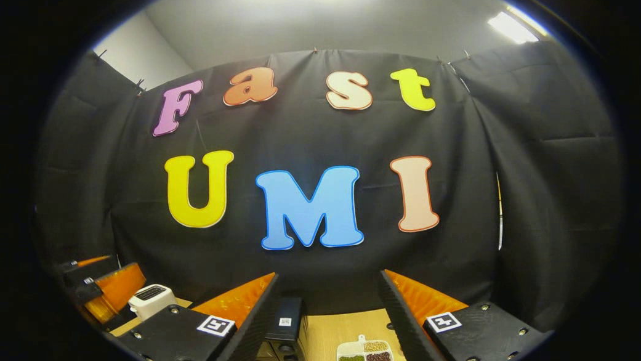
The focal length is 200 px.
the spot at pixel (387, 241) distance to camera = 73.9 centimetres
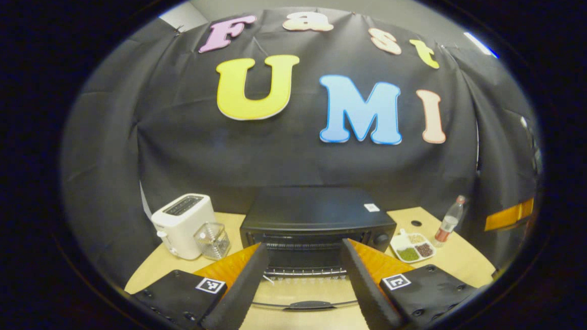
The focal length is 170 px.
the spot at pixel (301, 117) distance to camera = 57.7 centimetres
